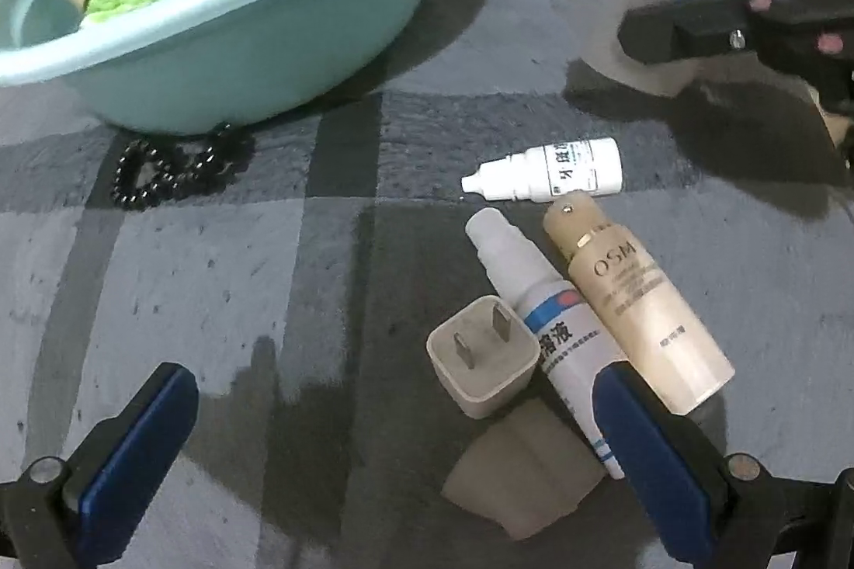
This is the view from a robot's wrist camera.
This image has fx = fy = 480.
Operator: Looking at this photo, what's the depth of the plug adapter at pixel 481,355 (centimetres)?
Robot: 13 cm.
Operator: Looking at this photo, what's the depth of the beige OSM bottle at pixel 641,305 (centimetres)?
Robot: 13 cm.
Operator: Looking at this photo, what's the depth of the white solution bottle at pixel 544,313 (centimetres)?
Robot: 14 cm.
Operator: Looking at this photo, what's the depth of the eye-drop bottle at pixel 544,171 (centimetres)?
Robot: 16 cm.
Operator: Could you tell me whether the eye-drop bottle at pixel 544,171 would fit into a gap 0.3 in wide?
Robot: No.
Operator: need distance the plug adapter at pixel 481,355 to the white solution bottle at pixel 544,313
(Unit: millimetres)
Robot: 24 mm.
